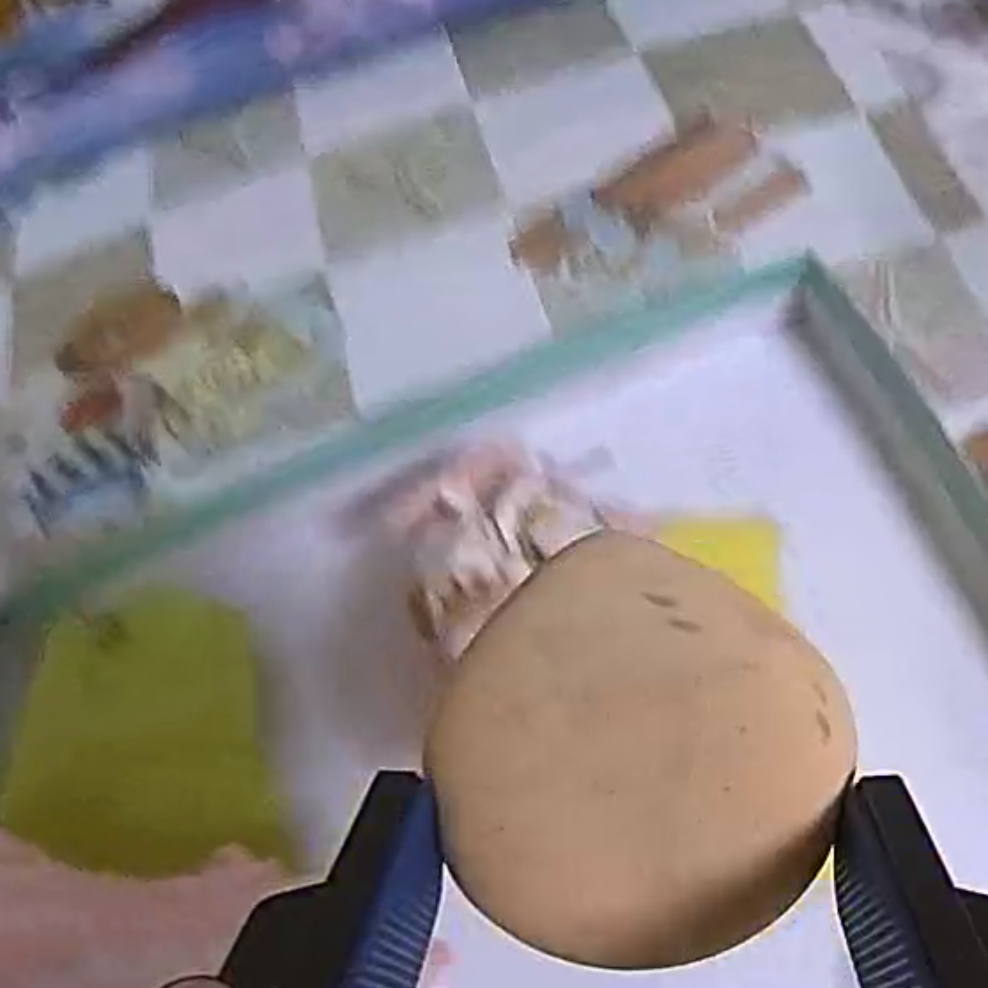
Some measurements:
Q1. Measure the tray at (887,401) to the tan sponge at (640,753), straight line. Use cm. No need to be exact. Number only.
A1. 22

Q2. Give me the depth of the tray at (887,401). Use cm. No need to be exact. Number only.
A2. 31

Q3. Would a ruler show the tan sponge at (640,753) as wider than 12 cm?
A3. nope

